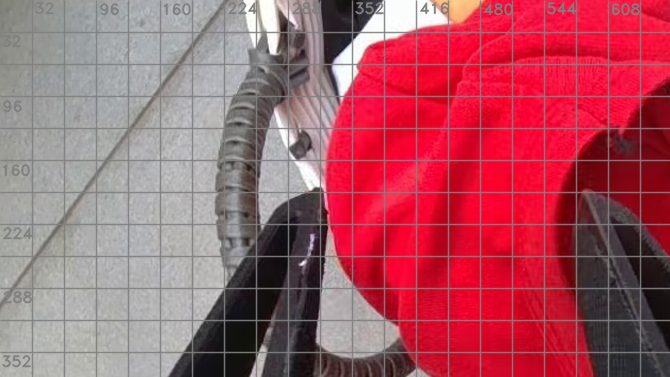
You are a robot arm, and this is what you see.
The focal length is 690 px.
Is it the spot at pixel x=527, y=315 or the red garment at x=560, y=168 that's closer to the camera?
red garment at x=560, y=168
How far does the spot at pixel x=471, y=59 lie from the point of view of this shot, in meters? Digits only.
0.168
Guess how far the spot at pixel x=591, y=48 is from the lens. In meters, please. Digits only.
0.161
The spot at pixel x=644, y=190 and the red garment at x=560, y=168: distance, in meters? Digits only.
0.036
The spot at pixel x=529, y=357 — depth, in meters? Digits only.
0.185
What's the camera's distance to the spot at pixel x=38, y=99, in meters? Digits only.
0.567
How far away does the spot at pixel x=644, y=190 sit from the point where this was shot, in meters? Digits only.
0.165
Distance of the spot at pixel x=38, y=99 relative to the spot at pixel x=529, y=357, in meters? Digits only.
0.492
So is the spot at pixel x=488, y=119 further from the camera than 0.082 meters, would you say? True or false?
True.
